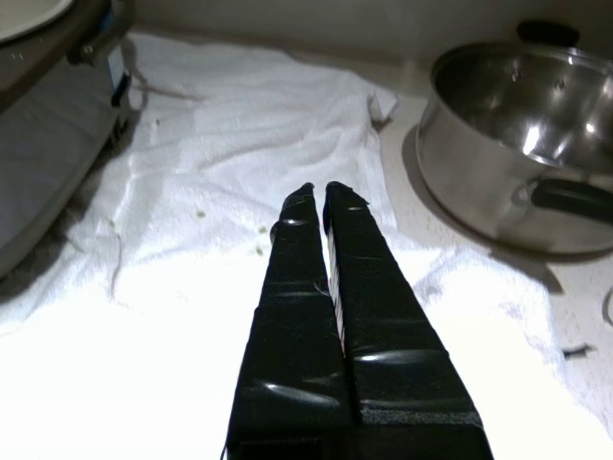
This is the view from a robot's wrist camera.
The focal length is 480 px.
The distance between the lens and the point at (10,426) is 30.4 cm.
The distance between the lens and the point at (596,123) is 53.7 cm.
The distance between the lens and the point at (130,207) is 44.4 cm.
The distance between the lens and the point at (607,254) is 49.0 cm.
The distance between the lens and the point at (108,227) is 42.2 cm.
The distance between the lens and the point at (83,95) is 39.5 cm.
